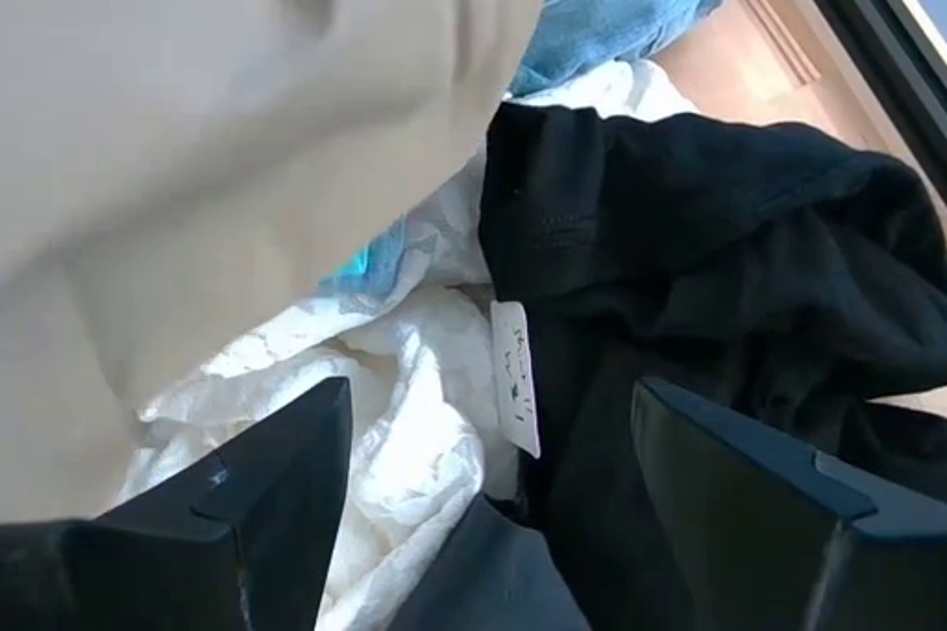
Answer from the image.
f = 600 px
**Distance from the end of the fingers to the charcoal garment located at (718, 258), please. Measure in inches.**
4.3

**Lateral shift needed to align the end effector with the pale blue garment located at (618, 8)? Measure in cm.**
5.0 right

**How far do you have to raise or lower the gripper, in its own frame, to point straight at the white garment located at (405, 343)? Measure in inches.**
1.3 down

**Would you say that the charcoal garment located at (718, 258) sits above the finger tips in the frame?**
yes

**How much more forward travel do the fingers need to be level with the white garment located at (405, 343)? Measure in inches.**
3.8

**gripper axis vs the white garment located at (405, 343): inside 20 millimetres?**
no

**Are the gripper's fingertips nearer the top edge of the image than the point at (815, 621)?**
yes

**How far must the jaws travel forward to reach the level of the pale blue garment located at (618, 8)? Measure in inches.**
5.5

